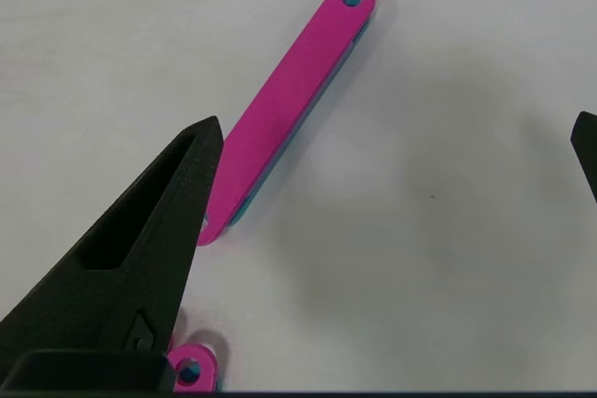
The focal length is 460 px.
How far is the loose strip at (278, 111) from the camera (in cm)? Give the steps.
Physical size ≈ 2.2 cm
Endpoints: (255, 96), (301, 126)
Size in pixels = sqrt((301 - 255)^2 + (126 - 96)^2) = 55 px
Distance = focal length * physical size / size in pixels = 460 * 2.2 / 55 = 18.4 cm
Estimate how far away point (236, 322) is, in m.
0.18
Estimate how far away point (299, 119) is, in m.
0.19
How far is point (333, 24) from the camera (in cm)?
19.4
